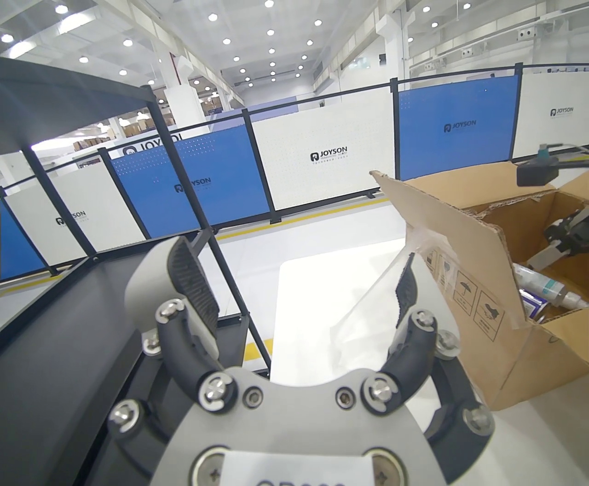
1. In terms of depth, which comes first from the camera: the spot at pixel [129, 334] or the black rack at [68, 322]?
The spot at pixel [129, 334] is nearer.
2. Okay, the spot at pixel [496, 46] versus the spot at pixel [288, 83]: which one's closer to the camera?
The spot at pixel [496, 46], it seems.
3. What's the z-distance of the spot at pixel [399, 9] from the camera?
It's roughly 3.6 metres from the lens.
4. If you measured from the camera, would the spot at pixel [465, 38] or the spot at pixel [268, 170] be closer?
That's the spot at pixel [268, 170].
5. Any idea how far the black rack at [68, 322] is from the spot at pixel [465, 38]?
I get 6.8 metres.
